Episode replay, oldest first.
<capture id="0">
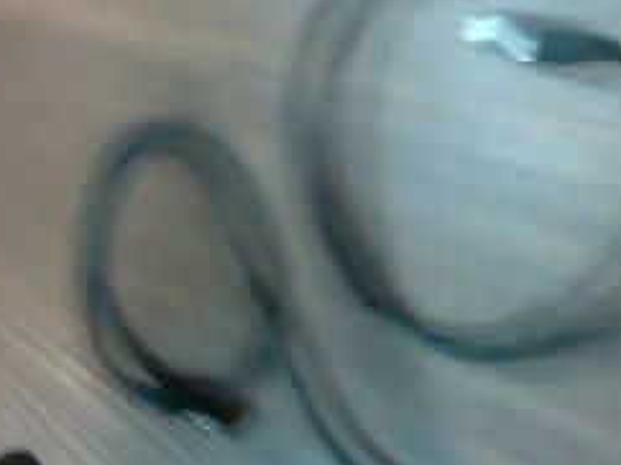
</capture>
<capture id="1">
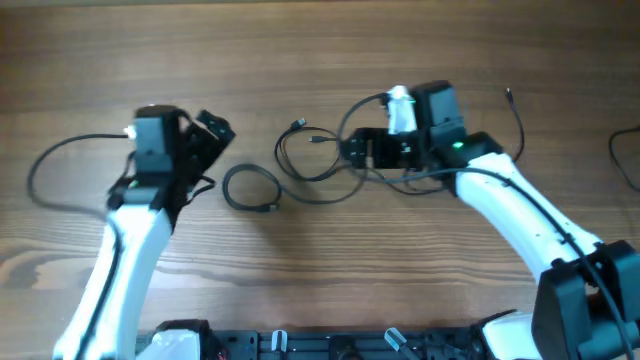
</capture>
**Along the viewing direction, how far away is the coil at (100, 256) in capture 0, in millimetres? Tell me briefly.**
Maybe 365 millimetres.

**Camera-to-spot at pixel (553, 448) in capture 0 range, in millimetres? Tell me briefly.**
It's roughly 217 millimetres from the lens.

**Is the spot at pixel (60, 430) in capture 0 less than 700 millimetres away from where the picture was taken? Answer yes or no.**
yes

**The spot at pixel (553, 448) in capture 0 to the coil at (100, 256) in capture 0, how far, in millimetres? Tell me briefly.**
Best guess: 216 millimetres.

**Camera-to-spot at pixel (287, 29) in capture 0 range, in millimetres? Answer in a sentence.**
The camera is 294 millimetres from the spot at pixel (287, 29) in capture 0.

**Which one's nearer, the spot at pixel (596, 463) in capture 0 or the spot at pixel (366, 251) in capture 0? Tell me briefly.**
The spot at pixel (596, 463) in capture 0, it seems.

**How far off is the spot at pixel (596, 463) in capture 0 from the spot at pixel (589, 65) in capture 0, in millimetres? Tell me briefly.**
My estimate is 105 millimetres.

